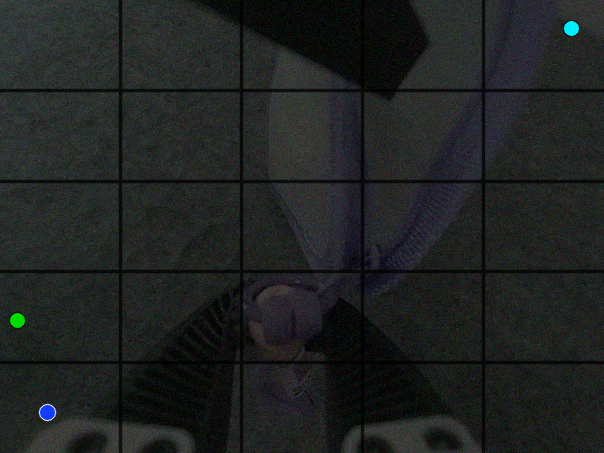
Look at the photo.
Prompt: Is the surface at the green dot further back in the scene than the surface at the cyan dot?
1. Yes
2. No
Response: 2.

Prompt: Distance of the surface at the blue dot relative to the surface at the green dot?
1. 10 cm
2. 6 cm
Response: 2.

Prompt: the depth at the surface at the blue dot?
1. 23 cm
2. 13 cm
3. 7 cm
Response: 1.

